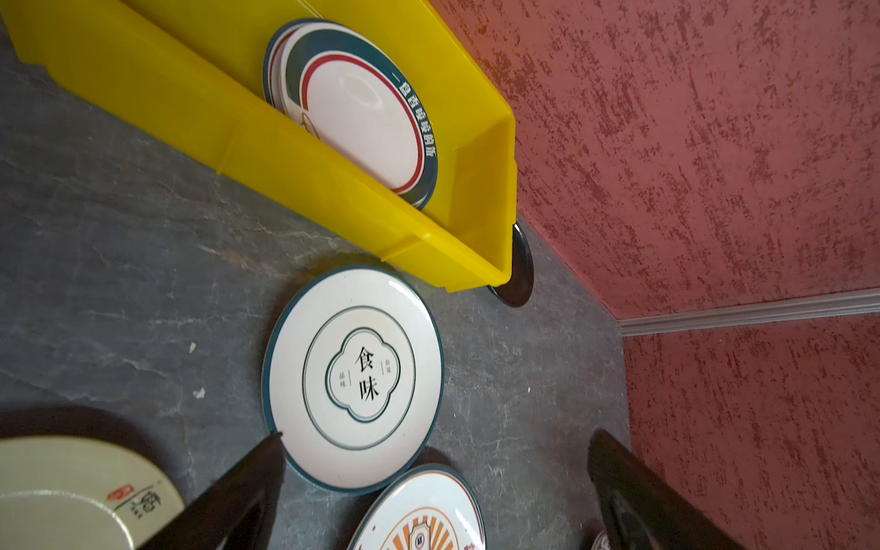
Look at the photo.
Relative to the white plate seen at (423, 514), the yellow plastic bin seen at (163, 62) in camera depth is closer.
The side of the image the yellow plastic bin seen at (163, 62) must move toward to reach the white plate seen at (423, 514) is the right.
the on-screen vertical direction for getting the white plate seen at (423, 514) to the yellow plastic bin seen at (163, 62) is up
